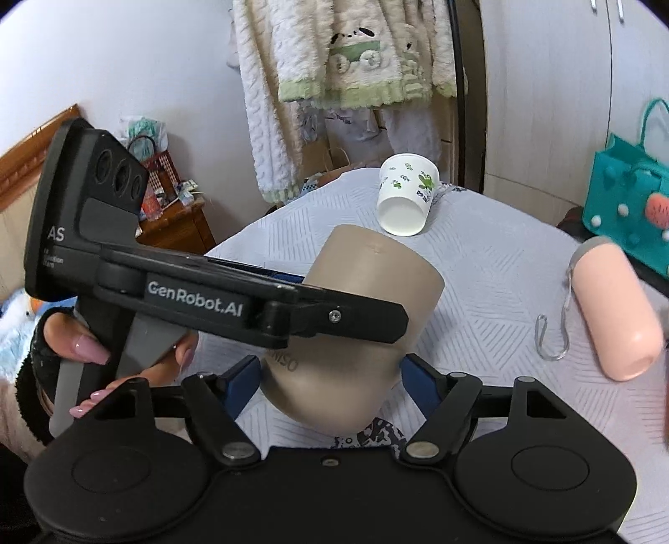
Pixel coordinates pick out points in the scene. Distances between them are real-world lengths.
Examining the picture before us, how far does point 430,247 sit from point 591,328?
0.177m

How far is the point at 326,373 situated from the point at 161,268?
7.3cm

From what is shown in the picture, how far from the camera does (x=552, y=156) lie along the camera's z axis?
0.609 metres

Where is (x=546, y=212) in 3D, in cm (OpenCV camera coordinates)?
(62.7, -22.4, 71.5)

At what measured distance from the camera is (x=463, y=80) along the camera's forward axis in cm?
50.4

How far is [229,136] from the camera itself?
126.2 cm

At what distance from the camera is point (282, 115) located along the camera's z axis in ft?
2.704

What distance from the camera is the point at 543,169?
0.650 metres

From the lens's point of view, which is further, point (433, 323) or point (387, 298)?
point (433, 323)

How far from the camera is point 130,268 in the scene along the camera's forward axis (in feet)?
0.293

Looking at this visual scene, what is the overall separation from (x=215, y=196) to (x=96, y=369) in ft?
4.584

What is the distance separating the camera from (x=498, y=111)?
25.60 inches

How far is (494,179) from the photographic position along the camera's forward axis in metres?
0.793

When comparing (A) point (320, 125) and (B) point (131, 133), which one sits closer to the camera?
(B) point (131, 133)

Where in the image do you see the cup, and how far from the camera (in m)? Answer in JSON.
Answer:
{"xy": [368, 293], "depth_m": 0.122}

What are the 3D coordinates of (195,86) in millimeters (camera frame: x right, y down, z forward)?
(-574, -877, 1039)

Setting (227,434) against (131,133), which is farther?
(131,133)

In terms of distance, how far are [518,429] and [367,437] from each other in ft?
0.461

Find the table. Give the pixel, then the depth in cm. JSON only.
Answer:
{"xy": [481, 268], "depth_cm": 27.1}
